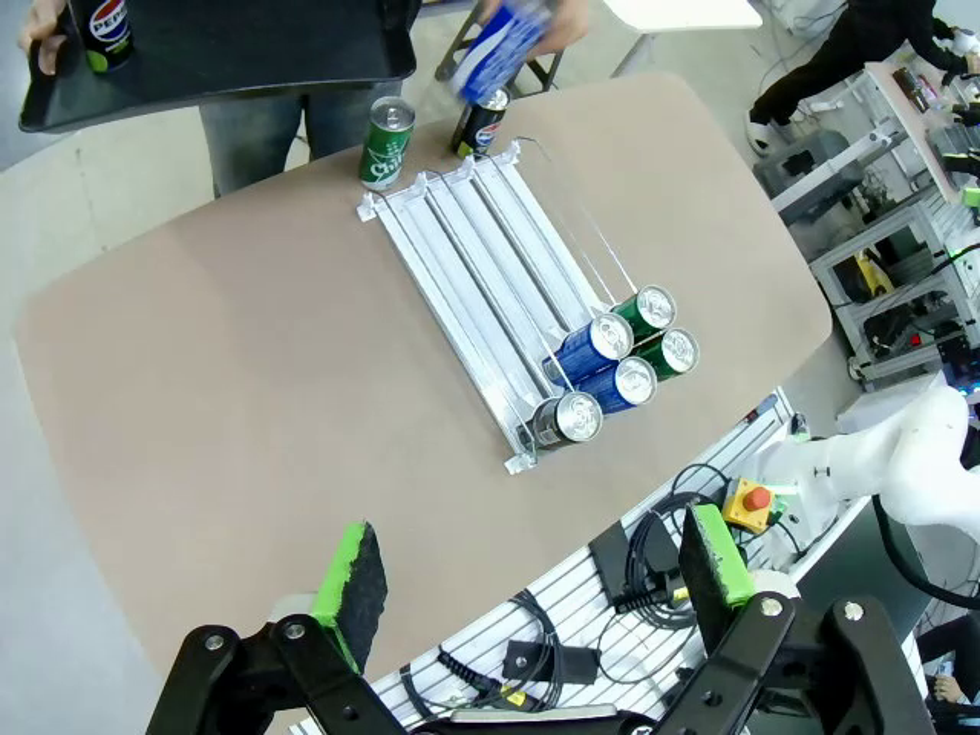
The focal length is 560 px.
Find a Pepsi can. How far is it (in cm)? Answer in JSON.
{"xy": [623, 386], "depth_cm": 56.6}
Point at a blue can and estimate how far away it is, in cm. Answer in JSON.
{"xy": [593, 348], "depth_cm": 56.8}
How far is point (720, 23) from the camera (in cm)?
108.1
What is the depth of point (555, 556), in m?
0.649
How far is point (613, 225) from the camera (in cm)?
78.7
